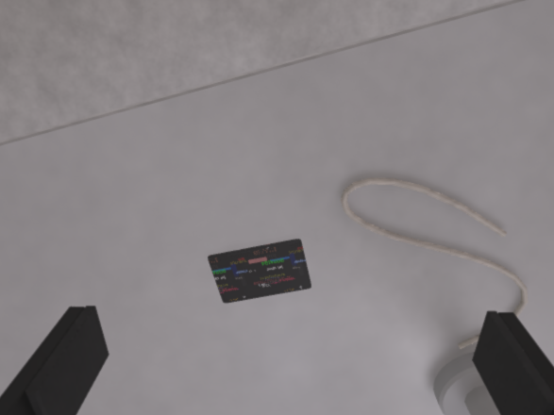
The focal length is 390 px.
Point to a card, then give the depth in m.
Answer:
[260, 271], 0.351 m

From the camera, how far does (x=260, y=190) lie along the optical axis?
32.0 cm

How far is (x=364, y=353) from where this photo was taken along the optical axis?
389 mm

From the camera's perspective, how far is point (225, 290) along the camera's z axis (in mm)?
361

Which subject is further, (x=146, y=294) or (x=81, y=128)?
(x=146, y=294)

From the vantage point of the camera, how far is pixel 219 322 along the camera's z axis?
14.85 inches

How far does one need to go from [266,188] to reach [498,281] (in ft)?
0.758

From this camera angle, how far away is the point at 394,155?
0.305 meters

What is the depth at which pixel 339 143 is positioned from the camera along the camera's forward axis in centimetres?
30.2

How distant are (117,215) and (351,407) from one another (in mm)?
319

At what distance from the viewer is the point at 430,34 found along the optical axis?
10.60 inches

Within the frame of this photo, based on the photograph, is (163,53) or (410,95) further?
(163,53)

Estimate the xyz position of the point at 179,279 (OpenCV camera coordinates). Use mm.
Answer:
(-90, 67, 358)

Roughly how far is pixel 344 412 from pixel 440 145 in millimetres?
308

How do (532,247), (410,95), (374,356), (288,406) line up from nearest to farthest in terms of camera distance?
(410,95), (532,247), (374,356), (288,406)

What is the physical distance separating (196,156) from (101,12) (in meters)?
1.067

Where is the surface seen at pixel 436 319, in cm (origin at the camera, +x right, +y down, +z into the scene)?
(15.5, 10.8, 37.0)

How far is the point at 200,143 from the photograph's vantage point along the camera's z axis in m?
0.306
